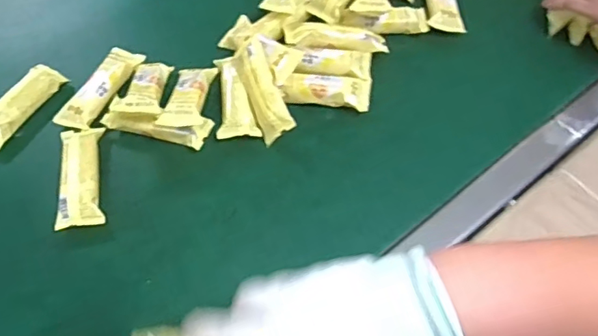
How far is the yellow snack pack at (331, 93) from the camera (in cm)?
66.9
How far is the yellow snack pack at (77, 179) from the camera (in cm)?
61.2
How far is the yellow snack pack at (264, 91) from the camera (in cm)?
64.6
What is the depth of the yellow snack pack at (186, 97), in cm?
65.0
